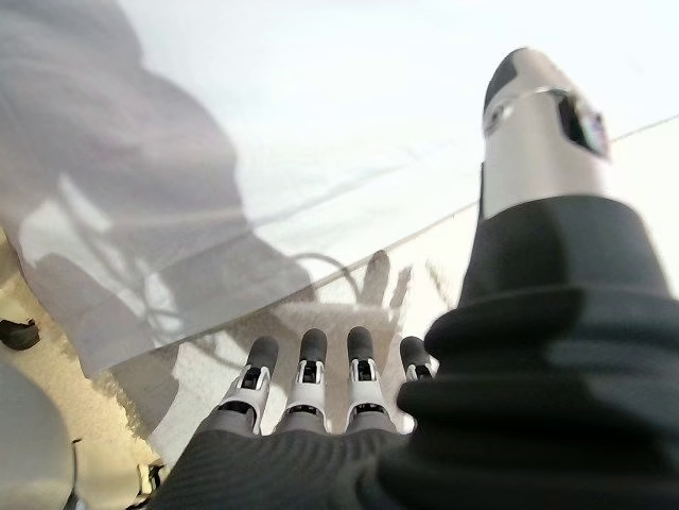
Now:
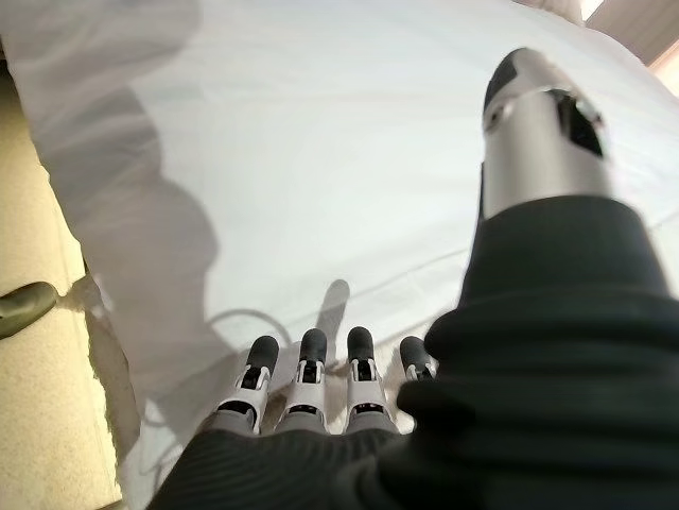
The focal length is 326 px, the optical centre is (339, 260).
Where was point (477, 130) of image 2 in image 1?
[477, 26]
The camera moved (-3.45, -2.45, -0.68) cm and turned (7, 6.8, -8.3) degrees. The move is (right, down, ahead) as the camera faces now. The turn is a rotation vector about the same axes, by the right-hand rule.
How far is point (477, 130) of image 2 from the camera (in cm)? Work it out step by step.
Same point in image 1: (477, 26)
Lens distortion: small
Without the rotation = (477, 26) rotated by (-7, -6.8, 8.3) degrees = (451, 107)
Shift in x = 451 - 477 = -26 px
Pixels from centre = 451 - 339 = 112 px
Depth = (focal length * move right - pixels from centre * move ahead) / shift = (326 * (-3.45) - 112 * (-0.68)) / (-26) = (-1124.7 - (-76.16)) / (-26) = -1048.54 / (-26) = 40.3 cm
